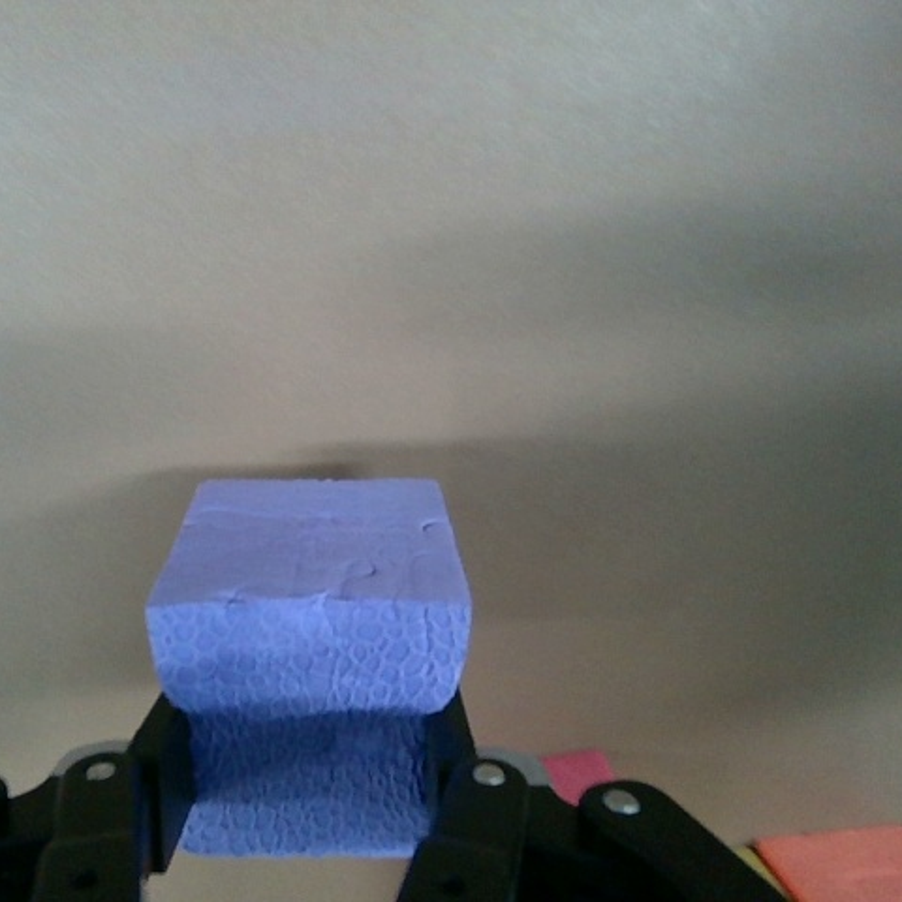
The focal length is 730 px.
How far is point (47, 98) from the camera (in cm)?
18.8
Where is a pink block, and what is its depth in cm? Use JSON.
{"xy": [575, 771], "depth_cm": 26.7}
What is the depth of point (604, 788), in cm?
11.3
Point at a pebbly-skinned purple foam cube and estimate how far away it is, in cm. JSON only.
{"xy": [309, 606], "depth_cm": 12.9}
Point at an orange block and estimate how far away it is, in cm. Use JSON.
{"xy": [882, 863], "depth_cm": 28.0}
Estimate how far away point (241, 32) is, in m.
0.186
